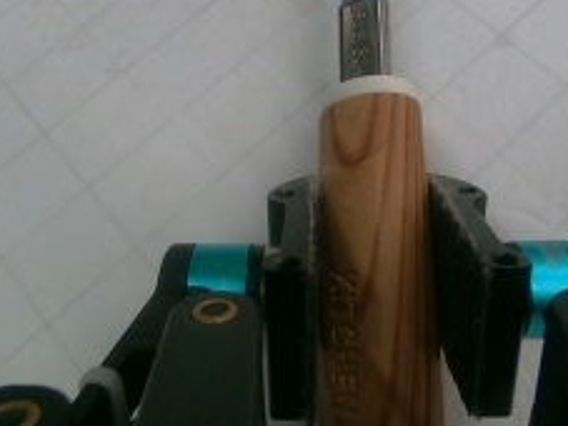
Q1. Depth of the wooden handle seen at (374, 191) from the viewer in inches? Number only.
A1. 3.3

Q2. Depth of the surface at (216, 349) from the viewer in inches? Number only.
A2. 2.4

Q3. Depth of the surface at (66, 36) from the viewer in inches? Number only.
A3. 5.6

